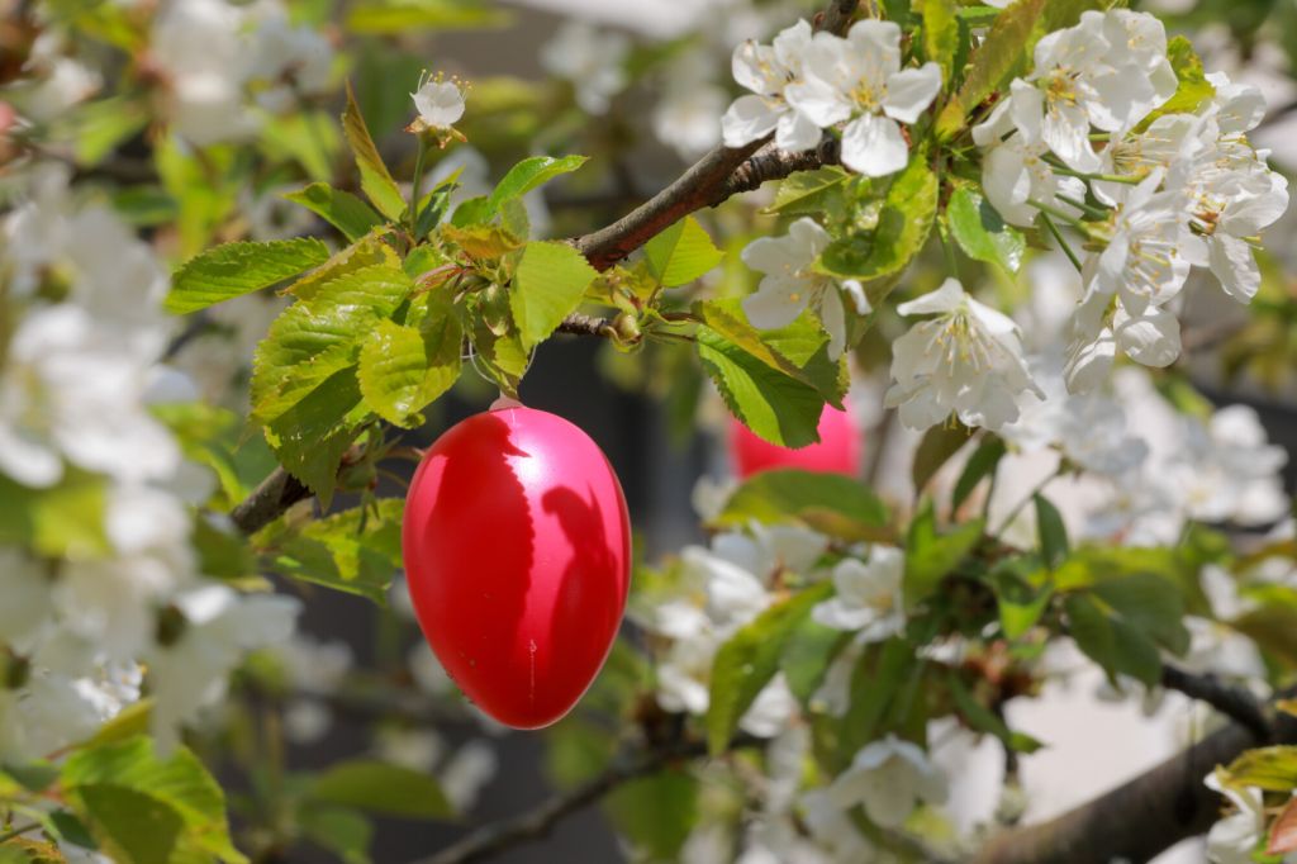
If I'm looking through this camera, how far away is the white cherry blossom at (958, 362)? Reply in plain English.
As far as I can tell, the white cherry blossom at (958, 362) is 0.416 meters from the camera.
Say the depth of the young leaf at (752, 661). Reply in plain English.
The camera depth at the young leaf at (752, 661) is 0.540 meters.
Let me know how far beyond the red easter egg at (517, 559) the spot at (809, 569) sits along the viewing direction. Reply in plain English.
Relative to the red easter egg at (517, 559), the spot at (809, 569) is further back by 0.141 meters.
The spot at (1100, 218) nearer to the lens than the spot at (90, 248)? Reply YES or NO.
NO
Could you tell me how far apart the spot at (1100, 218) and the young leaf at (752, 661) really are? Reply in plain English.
Taking depth into account, the spot at (1100, 218) and the young leaf at (752, 661) are 0.163 meters apart.
